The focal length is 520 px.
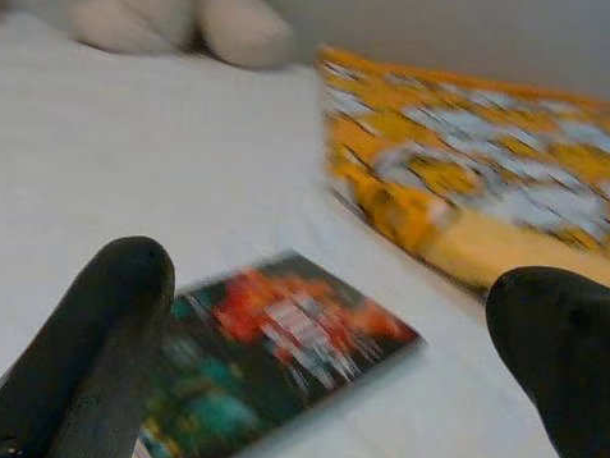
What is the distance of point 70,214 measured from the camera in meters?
0.467

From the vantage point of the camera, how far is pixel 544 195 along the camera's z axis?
660mm

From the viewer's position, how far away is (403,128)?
2.667 feet

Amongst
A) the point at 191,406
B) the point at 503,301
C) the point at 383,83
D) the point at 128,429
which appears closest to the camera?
the point at 128,429

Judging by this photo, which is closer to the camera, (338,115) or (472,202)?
(472,202)

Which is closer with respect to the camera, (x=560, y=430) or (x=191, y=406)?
(x=560, y=430)

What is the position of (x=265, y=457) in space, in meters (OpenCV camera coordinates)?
(-0.021, 0.123, 0.275)

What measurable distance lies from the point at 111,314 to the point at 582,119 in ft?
3.755

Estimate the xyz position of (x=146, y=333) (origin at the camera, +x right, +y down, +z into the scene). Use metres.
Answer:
(-0.027, 0.018, 0.088)

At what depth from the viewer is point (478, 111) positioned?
0.978 metres

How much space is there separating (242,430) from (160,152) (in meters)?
0.416

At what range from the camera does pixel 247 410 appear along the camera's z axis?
0.952ft

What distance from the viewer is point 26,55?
878mm

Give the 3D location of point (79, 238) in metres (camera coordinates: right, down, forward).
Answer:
(-0.191, 0.009, 0.433)

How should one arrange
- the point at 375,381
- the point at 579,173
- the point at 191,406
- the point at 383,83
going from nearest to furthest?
the point at 191,406, the point at 375,381, the point at 579,173, the point at 383,83

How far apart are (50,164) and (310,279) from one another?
326 millimetres

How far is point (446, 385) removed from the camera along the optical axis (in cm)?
34.1

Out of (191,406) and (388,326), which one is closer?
(191,406)

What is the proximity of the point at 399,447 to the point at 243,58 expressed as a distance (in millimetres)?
876

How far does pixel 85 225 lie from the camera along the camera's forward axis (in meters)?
0.453

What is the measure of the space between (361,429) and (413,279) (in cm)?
18.0

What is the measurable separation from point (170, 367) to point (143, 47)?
33.59 inches

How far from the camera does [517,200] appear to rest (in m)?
0.624
